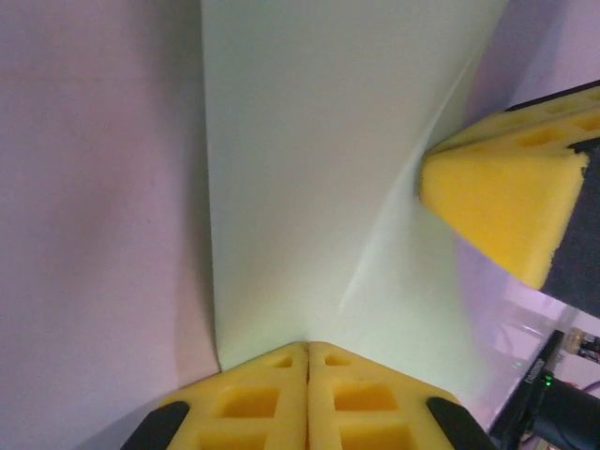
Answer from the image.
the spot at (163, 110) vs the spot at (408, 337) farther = the spot at (408, 337)
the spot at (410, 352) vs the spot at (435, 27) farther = the spot at (410, 352)
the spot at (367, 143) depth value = 88 mm
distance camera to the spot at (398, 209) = 105 mm
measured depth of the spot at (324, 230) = 86 mm
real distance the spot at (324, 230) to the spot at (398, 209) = 30 mm
